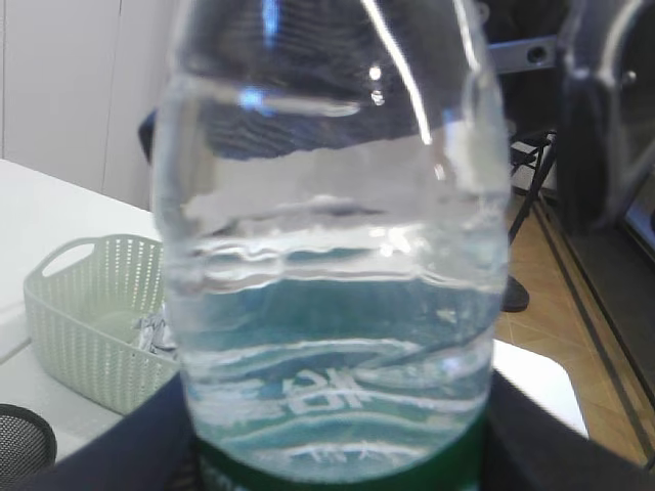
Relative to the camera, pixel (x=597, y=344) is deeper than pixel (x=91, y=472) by 244.2 cm.
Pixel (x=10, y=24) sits 113.3 cm from the camera.
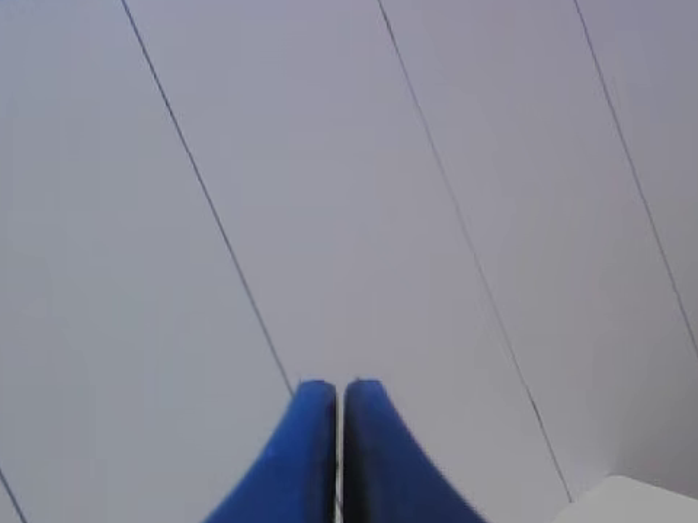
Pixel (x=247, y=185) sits 109.0 cm from the camera.
